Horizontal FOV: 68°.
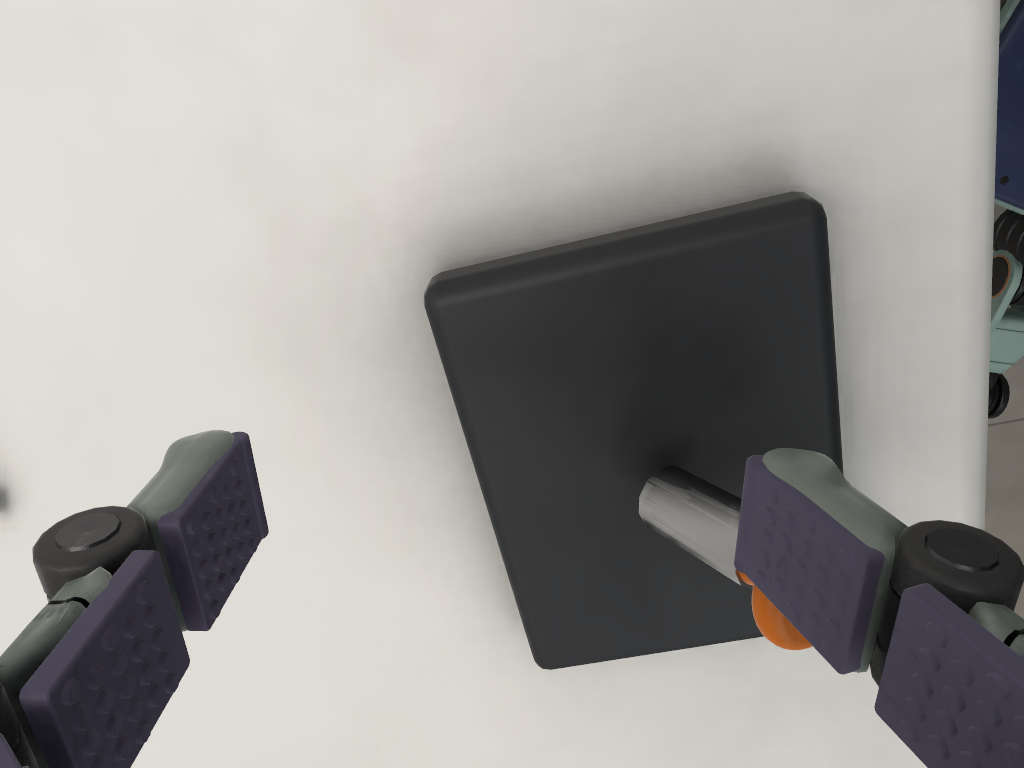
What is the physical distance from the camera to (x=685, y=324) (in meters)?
0.168

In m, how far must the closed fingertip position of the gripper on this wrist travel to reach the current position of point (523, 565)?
0.066

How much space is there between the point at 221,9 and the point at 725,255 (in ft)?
0.386

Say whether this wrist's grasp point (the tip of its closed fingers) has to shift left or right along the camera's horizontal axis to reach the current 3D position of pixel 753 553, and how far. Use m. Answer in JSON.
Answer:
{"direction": "right", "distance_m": 0.036}

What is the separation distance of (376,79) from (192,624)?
114 millimetres

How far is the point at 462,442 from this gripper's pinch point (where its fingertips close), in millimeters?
65

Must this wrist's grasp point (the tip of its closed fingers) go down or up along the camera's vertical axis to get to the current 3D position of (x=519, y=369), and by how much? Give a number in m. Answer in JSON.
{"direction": "up", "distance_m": 0.021}

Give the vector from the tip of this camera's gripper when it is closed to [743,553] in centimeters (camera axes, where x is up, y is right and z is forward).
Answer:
(-1.1, 3.5, -1.0)

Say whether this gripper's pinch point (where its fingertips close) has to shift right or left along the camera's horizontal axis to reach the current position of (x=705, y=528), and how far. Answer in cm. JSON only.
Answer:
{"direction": "right", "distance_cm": 3.6}

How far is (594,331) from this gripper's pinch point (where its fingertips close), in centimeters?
4.5

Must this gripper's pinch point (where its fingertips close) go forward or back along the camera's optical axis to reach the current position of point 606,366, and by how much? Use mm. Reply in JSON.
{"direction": "forward", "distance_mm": 34}

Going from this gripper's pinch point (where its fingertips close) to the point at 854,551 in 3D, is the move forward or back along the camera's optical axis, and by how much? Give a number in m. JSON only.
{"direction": "back", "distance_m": 0.037}

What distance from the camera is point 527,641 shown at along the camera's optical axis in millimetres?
231

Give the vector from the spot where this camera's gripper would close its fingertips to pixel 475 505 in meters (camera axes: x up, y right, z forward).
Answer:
(-0.016, -0.015, 0.071)

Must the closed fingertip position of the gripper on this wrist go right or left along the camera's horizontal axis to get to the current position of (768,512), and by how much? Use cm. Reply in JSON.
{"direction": "right", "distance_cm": 3.6}

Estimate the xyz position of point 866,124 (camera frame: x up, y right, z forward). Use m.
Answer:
(0.056, 0.077, 0.163)

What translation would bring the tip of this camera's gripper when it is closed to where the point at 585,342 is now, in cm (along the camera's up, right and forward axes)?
(2.7, 1.2, 3.1)

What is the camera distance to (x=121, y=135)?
0.554 feet

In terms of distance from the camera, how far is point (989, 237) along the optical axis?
0.582 ft
